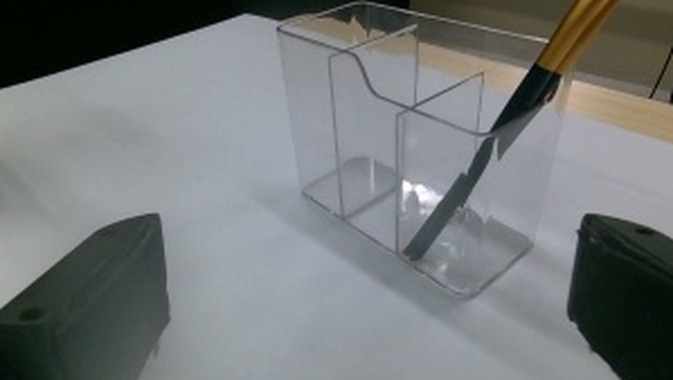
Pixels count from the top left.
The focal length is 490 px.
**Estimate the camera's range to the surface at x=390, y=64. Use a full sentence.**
The distance from the camera to the surface at x=390, y=64 is 25cm.

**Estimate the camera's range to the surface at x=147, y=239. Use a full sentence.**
The distance from the camera to the surface at x=147, y=239 is 8cm.

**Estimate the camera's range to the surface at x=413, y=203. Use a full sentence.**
The distance from the camera to the surface at x=413, y=203 is 22cm.

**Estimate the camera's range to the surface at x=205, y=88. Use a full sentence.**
The distance from the camera to the surface at x=205, y=88 is 45cm.

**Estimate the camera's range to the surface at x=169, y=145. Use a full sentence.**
The distance from the camera to the surface at x=169, y=145 is 36cm.

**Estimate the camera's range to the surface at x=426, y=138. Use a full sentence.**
The distance from the camera to the surface at x=426, y=138 is 19cm.

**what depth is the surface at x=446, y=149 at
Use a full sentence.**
The z-distance from the camera to the surface at x=446, y=149 is 19cm.

